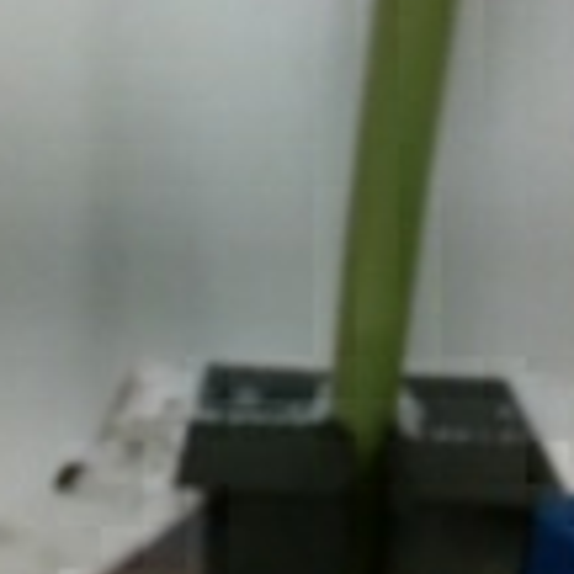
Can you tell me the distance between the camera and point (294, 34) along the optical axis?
103 millimetres

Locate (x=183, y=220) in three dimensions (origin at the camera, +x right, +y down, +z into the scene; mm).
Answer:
(-14, -9, 112)

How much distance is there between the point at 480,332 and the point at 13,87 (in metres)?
0.072

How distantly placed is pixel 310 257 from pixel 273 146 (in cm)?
1.6

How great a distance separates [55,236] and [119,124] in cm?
1.8

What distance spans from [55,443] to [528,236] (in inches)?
3.06

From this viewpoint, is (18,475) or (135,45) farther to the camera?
(18,475)

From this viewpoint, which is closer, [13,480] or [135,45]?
[135,45]

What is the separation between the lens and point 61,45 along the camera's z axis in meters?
0.105

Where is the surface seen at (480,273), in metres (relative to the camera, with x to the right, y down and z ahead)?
(0.028, -0.002, 0.115)

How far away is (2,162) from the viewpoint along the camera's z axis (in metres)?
0.110

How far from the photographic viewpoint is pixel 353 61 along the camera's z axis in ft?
0.342

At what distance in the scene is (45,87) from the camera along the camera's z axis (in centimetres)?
10.7

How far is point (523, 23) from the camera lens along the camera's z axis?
103 mm

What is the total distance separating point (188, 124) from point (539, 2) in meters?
0.047

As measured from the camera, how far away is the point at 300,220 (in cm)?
11.2

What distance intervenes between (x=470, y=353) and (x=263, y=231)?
0.119ft

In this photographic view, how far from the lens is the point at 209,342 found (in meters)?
0.119

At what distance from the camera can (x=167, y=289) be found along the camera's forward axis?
4.57 inches

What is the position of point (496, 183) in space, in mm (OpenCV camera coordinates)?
(29, -14, 110)
